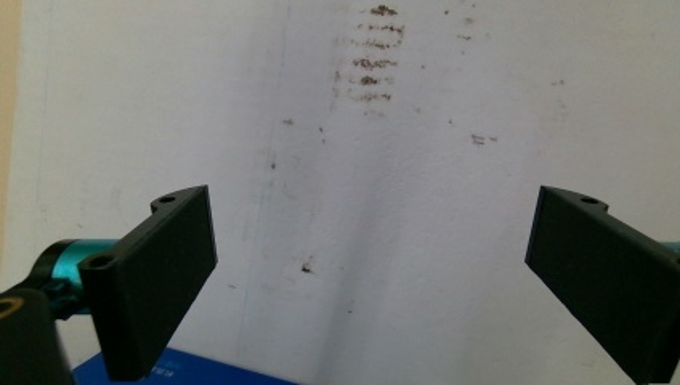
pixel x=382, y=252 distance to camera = 238 millimetres
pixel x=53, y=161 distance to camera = 264 millimetres
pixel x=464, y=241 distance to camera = 231 millimetres
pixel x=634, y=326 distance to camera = 66 millimetres
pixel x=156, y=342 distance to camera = 72 millimetres
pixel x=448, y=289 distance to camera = 235 millimetres
